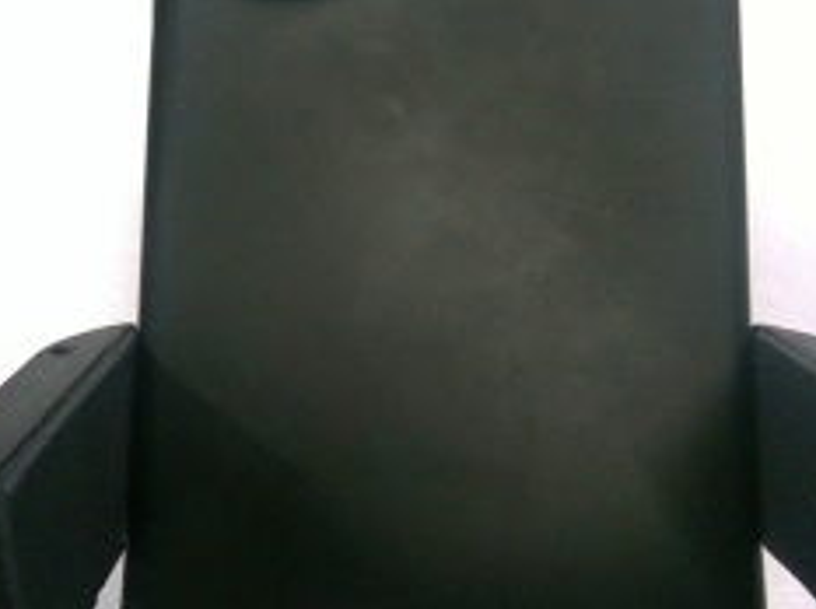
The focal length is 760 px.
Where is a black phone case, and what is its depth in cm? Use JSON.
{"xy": [443, 568], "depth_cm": 7.8}
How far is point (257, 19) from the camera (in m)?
0.09
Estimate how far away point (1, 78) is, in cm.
19.4
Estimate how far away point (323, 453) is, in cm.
8.0
